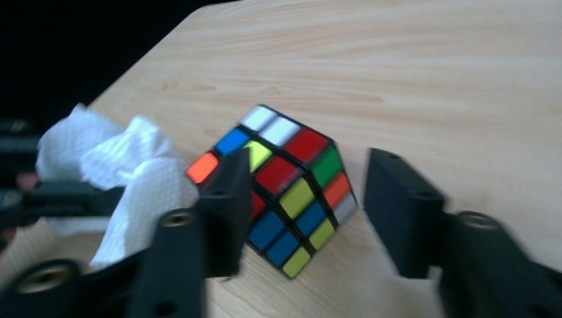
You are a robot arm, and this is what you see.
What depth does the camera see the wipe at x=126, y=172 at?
15.2 cm
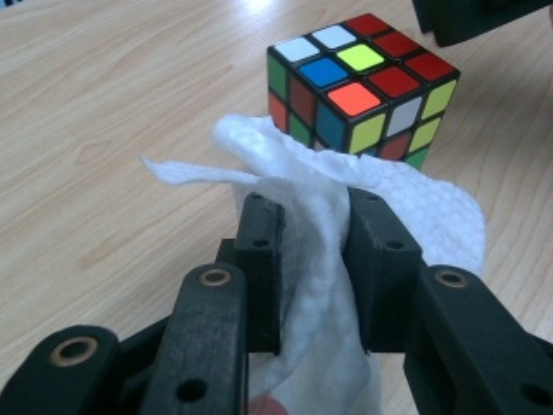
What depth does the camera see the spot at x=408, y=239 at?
7.1 cm
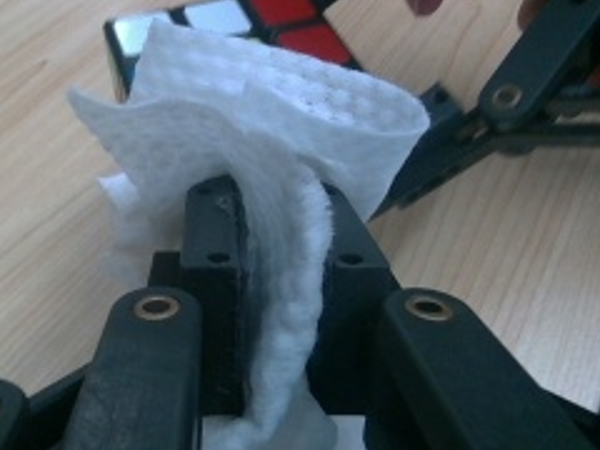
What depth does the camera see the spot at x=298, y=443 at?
8.4 cm
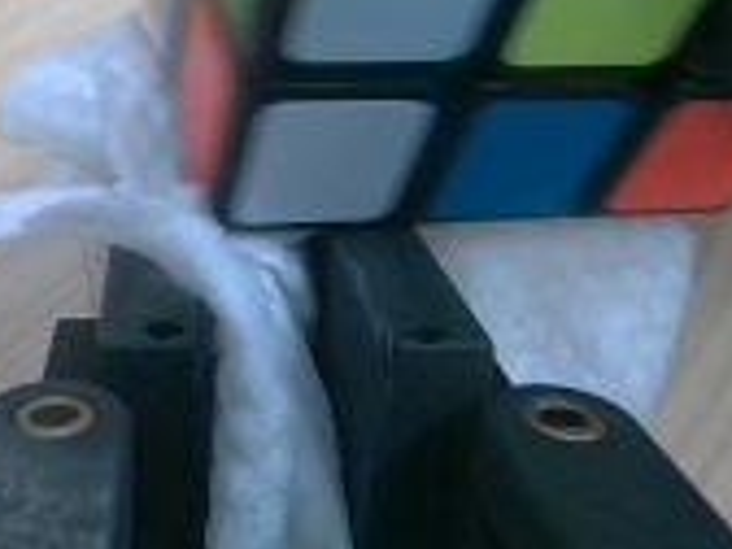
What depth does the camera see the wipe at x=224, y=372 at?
8.3 cm
